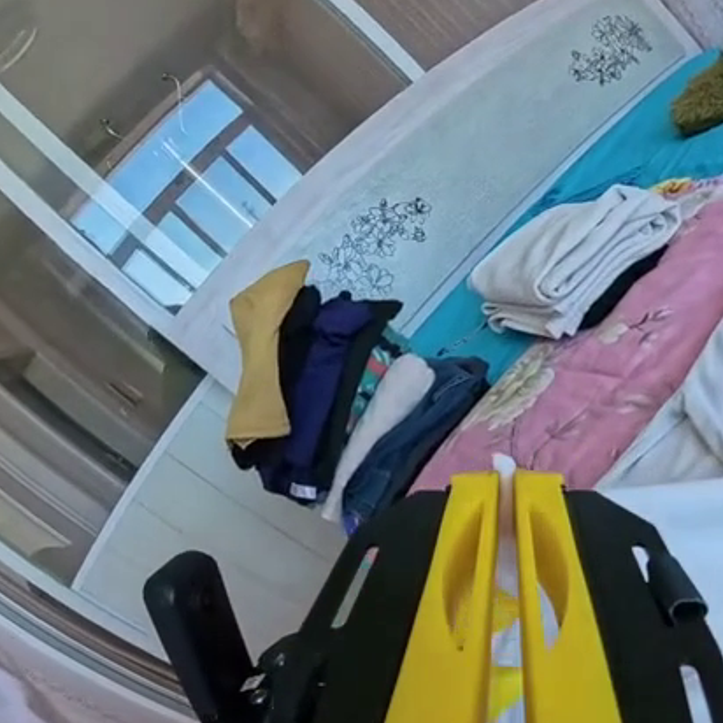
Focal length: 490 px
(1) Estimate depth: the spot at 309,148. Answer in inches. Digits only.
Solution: 60.9
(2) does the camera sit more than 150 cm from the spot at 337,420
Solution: no
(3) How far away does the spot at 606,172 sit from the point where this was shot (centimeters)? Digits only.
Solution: 130.4
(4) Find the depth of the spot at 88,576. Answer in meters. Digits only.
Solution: 1.574
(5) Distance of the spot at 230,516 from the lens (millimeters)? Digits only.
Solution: 1619
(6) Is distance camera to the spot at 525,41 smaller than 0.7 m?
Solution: no
